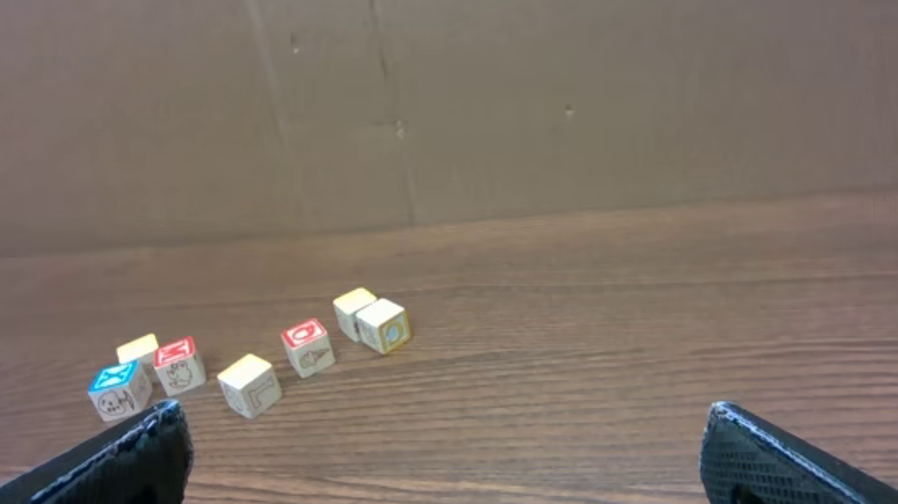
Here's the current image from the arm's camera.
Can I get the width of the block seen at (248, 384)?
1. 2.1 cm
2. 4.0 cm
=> 2.
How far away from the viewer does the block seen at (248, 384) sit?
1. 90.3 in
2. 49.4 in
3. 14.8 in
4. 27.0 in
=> 3.
